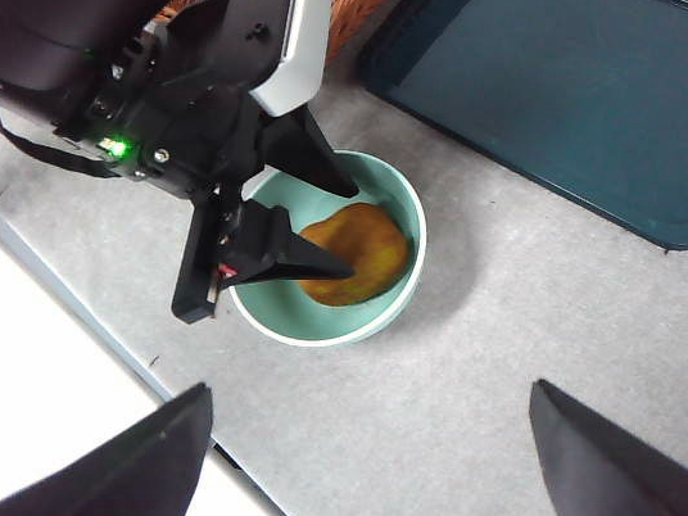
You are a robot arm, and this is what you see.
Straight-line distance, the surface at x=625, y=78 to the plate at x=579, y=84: 2.8 cm.
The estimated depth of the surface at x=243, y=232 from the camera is 26.2 cm.
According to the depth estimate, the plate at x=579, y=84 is 37.5 cm from the camera.
